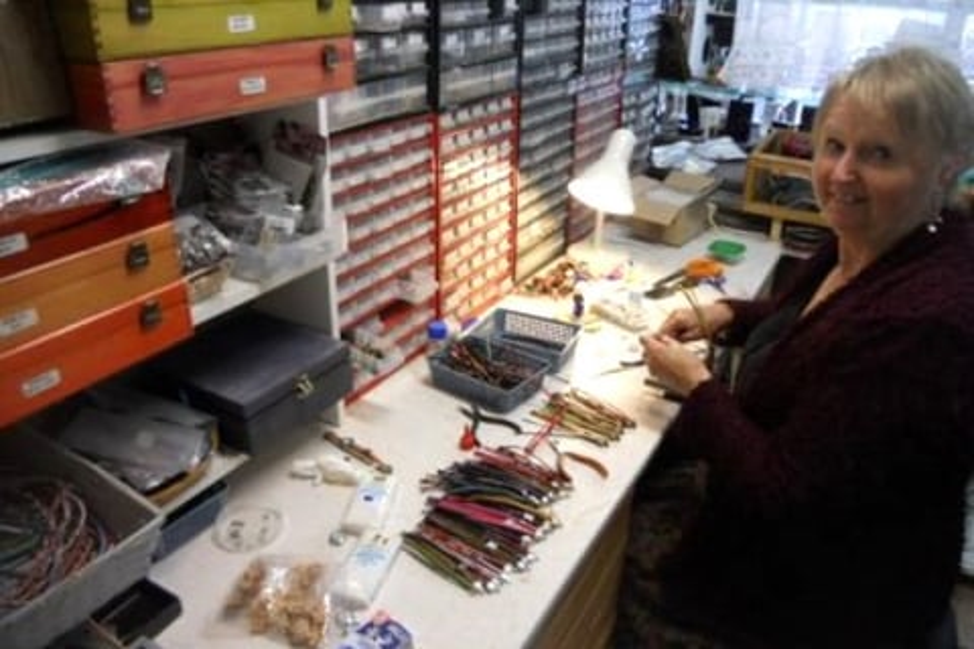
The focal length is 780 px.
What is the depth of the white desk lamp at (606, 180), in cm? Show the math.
Edges: (629, 127), (595, 248)
Real size across the line of sight ≈ 30.1 cm
Size in the image = √((629 - 595)² + (248 - 127)²) = 126 px
Depth = focal length · real size / size in the image = 780 · 30.1 / 126 = 186.3 cm
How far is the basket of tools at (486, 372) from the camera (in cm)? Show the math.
Edges: (432, 354), (536, 392)
Real size across the line of sight ≈ 21.2 cm
Size in the image = √((536 - 432)² + (392 - 354)²) = 111 px
Depth = focal length · real size / size in the image = 780 · 21.2 / 111 = 149.0 cm
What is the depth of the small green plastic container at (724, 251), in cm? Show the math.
Edges: (707, 247), (744, 254)
Real size across the line of sight ≈ 10.7 cm
Size in the image = √((744 - 707)² + (254 - 247)²) = 38 px
Depth = focal length · real size / size in the image = 780 · 10.7 / 38 = 219.6 cm
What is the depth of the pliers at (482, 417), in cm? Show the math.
Edges: (462, 431), (523, 431)
Real size across the line of sight ≈ 11.0 cm
Size in the image = 523 - 462 = 61 px
Depth = focal length · real size / size in the image = 780 · 11.0 / 61 = 140.7 cm
